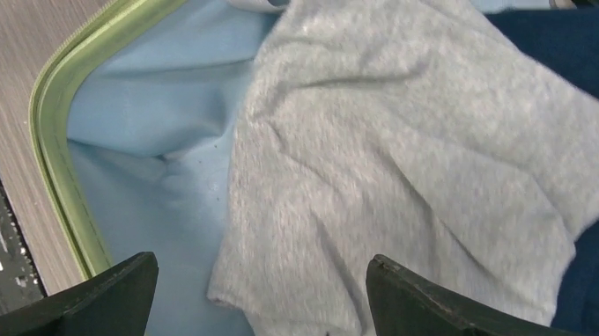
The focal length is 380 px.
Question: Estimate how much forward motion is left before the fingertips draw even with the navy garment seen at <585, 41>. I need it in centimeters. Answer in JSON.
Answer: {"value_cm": 12.6}

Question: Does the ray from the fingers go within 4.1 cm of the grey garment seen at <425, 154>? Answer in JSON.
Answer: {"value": false}

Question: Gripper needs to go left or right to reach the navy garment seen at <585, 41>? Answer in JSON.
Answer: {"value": "right"}

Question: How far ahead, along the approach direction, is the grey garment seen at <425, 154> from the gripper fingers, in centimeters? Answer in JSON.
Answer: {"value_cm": 8.0}

